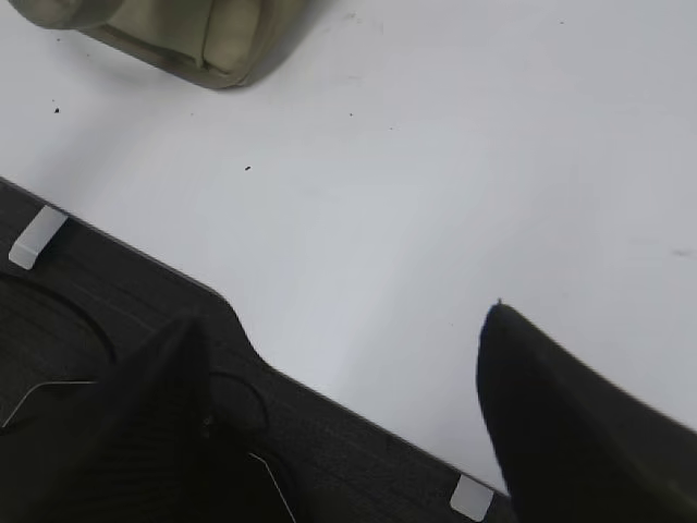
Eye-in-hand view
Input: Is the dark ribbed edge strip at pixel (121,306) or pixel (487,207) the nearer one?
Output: pixel (487,207)
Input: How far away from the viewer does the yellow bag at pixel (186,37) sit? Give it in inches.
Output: 13.5 inches
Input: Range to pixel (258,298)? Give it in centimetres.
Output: 31.0 centimetres
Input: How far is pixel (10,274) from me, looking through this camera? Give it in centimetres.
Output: 111.3 centimetres
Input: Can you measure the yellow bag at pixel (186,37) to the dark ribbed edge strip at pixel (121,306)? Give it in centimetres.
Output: 85.8 centimetres
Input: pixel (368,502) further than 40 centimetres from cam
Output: yep
